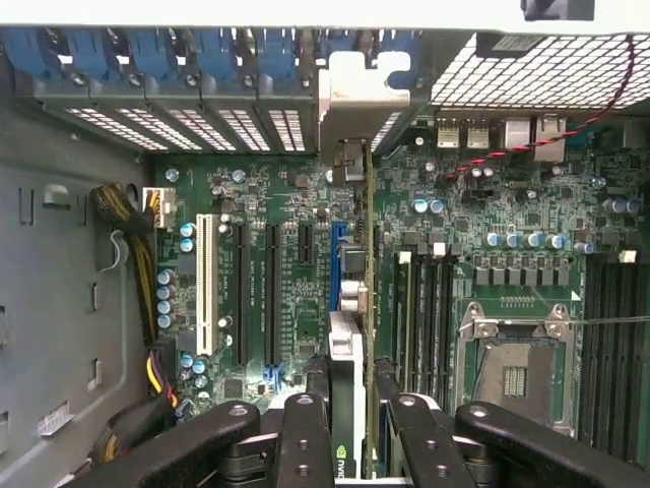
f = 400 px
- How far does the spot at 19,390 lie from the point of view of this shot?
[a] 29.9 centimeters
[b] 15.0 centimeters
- b
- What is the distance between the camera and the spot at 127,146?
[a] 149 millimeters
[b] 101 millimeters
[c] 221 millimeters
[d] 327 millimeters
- c
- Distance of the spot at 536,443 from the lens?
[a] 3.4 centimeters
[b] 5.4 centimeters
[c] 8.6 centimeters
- c
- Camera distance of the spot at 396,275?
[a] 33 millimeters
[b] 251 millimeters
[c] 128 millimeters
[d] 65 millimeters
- b
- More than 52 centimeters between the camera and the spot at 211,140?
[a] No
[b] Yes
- a
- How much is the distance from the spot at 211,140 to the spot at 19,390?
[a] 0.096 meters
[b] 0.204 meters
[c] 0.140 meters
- c
